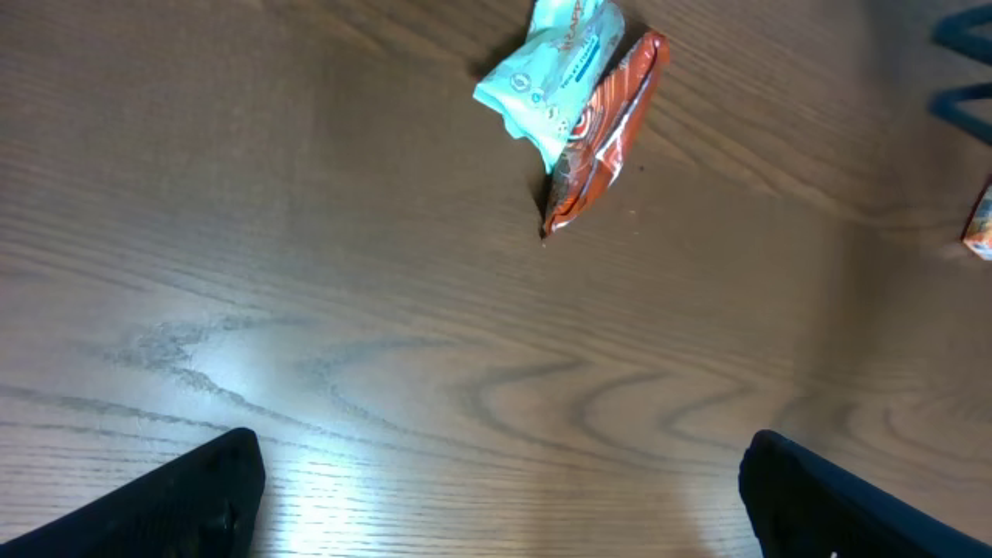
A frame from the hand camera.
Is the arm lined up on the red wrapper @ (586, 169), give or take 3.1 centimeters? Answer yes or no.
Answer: No
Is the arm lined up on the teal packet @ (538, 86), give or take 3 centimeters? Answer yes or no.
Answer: No
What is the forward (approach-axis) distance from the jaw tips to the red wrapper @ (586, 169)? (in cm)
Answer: 29.2 centimeters
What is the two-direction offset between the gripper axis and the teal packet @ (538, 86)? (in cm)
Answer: Right: 2.6 centimeters; up: 4.1 centimeters
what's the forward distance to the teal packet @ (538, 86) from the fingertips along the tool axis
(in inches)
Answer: 11.3 inches
